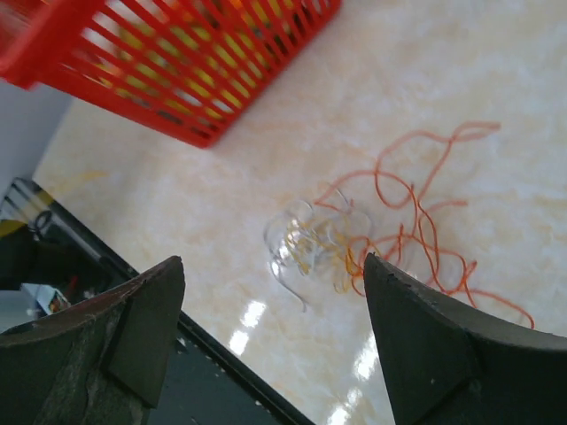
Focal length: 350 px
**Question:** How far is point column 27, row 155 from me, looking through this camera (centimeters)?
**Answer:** It's 70.6 cm away.

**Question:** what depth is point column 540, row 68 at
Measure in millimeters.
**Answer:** Roughly 308 mm from the viewpoint.

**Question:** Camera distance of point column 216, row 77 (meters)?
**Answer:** 0.379 m, roughly.

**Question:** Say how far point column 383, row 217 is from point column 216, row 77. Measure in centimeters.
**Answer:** Close to 23.3 cm.

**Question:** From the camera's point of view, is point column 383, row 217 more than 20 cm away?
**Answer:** Yes

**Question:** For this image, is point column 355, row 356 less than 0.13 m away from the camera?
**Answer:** No

